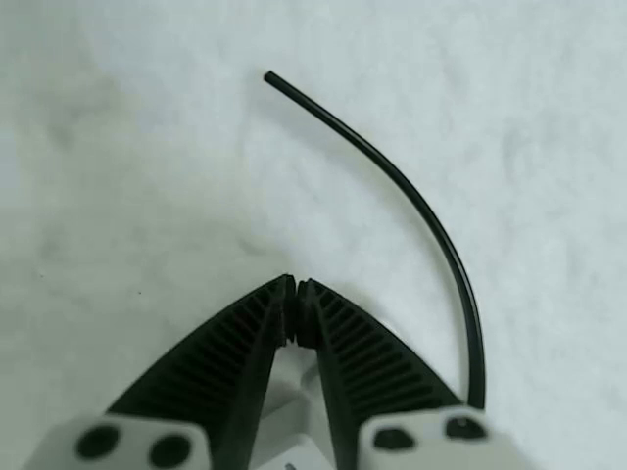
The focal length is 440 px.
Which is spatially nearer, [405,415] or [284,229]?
[405,415]

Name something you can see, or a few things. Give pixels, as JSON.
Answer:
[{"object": "loose black cable", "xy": [424, 212]}]

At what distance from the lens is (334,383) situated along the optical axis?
0.094 meters

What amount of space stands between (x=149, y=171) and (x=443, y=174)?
0.090 meters

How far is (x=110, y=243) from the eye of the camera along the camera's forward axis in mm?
139

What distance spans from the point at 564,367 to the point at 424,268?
5.3cm

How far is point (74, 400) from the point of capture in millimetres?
144

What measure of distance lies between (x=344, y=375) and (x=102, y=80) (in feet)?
0.368

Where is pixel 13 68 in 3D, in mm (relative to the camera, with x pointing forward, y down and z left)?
(135, -51, 95)

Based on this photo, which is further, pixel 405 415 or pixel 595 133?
pixel 595 133

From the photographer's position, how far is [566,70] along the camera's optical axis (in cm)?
12.9

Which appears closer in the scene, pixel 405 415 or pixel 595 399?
pixel 405 415

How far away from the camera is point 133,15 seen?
13.2cm

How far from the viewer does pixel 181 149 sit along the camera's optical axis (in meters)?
0.136

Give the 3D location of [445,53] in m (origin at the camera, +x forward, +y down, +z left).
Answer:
(0.130, -0.053, -0.036)

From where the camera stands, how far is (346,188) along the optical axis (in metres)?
0.135

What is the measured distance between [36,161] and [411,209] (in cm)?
11.7

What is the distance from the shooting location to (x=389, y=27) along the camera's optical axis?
13.0cm
